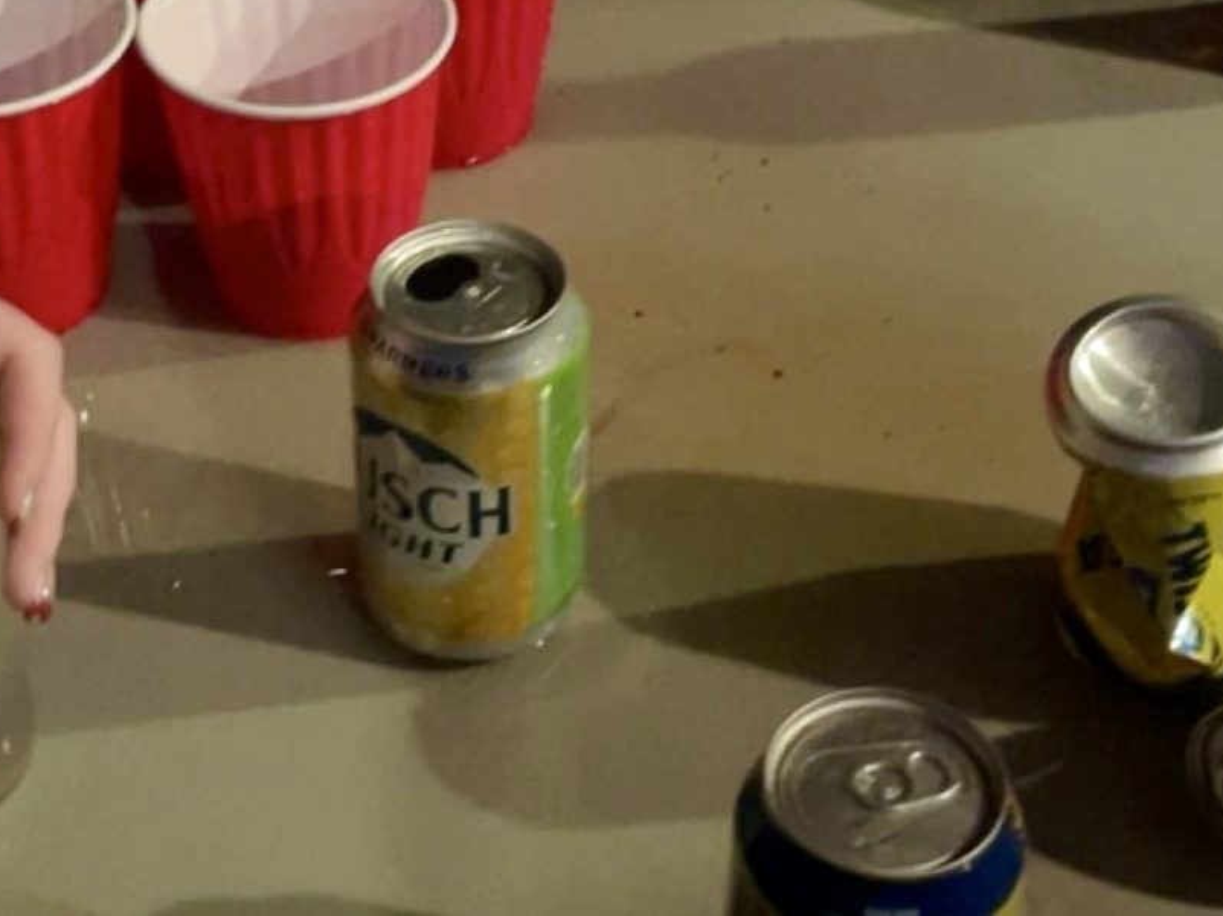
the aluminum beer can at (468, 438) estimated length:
115 mm
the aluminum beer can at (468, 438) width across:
61 mm
